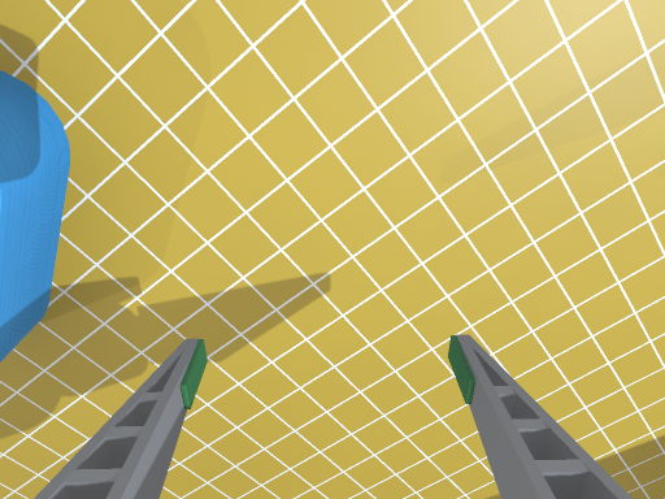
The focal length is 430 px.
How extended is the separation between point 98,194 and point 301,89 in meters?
0.086

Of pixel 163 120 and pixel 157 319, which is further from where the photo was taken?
pixel 157 319

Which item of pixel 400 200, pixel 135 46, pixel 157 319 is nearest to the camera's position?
pixel 135 46

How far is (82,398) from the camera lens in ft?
0.682

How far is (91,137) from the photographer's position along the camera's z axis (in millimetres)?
154

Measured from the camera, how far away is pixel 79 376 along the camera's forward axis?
7.95 inches

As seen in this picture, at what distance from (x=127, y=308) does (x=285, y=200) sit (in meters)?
0.085

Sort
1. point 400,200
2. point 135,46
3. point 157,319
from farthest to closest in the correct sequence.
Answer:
point 157,319, point 400,200, point 135,46

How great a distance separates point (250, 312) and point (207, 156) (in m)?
0.070

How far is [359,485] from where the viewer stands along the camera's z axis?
245mm

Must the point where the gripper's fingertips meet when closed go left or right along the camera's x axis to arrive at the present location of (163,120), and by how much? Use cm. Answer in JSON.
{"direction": "left", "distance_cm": 5.8}

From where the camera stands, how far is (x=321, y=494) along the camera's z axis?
0.247 meters

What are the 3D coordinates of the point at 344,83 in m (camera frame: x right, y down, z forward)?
(0.004, -0.057, 0.149)

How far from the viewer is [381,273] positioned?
0.601ft

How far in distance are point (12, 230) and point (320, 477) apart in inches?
7.63

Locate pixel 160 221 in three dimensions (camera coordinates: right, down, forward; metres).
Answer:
(-0.067, -0.011, 0.169)

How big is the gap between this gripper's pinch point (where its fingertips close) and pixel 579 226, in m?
0.121

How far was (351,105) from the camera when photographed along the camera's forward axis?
6.00 inches

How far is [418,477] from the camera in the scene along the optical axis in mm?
244

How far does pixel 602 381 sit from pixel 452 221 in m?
0.123

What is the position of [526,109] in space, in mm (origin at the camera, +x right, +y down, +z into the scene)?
(70, -50, 155)

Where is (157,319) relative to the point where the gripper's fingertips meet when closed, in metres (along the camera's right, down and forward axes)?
(-0.075, 0.002, 0.064)

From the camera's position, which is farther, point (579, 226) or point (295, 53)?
point (579, 226)

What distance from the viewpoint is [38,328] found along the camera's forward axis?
189 millimetres

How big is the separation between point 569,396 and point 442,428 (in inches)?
2.61
